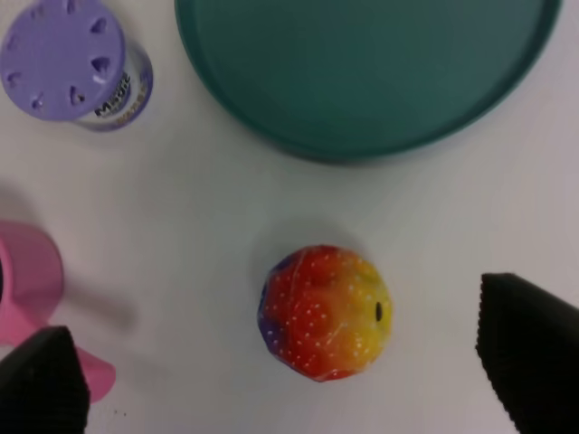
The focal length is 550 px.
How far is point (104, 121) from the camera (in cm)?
33.9
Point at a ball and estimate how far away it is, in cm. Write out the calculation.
Position in the image: (326, 311)
Edges: (266, 282), (386, 342)
Span in pixels = √((386 − 266)² + (342 − 282)²) = 134 px
Real span ≈ 6.6 cm
Distance = focal length × real span / span in pixels = 550 × 6.6 / 134 = 27.1 cm
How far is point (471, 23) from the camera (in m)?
0.336
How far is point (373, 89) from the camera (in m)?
0.340
